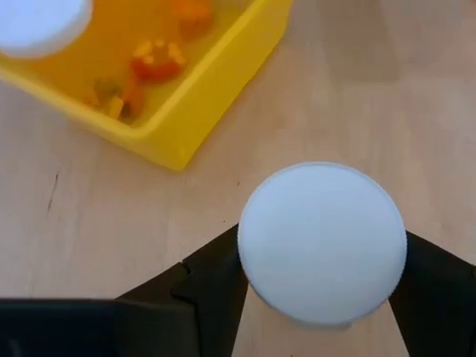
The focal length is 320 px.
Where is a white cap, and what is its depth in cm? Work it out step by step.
Pixel: (322, 239)
Opposite edges: (238, 244), (406, 244)
Size in the image = 406 - 238 = 168 px
Actual size ≈ 4.3 cm
Depth = focal length · actual size / size in the image = 320 · 4.3 / 168 = 8.2 cm
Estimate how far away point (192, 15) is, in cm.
20.3
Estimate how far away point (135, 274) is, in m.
0.152
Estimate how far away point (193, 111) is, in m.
0.142
